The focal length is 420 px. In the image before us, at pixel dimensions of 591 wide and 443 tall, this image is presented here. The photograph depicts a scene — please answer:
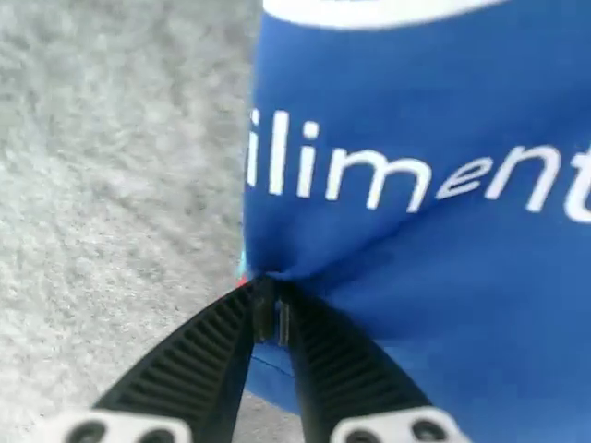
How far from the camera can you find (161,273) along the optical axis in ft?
0.567

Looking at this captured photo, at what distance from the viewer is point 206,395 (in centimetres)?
8.5

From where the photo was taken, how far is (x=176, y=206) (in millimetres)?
151

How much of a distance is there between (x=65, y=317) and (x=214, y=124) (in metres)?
0.129

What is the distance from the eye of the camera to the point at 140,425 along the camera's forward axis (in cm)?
7.1

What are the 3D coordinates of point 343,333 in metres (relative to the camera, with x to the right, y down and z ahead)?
(0.010, 0.028, 0.106)

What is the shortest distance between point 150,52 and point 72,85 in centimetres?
2.9

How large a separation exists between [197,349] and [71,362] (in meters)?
0.159

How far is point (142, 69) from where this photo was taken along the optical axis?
0.402 feet

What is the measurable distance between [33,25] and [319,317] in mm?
115

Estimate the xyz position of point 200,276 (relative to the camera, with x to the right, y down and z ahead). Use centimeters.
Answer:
(-4.3, 2.3, 17.2)

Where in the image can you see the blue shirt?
(416, 184)

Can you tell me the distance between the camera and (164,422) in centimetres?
7.3

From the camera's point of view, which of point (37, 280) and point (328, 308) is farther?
point (37, 280)

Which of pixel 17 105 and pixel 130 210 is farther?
pixel 130 210

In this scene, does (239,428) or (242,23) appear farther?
(239,428)

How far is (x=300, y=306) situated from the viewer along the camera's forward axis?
0.387 ft

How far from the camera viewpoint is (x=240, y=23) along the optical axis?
11.3 centimetres
